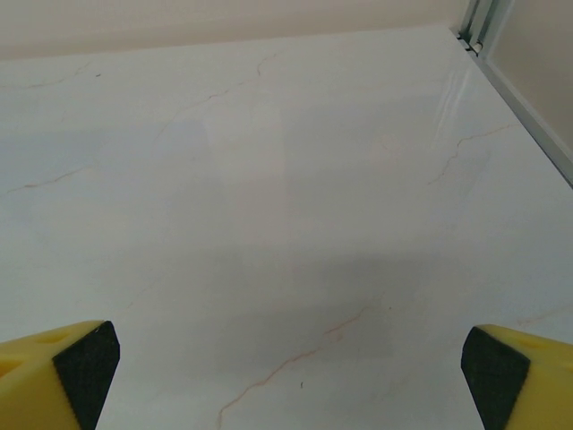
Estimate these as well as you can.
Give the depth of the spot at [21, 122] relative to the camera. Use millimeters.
362
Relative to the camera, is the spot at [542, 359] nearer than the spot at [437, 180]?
Yes.
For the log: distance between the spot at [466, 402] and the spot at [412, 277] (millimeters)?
77
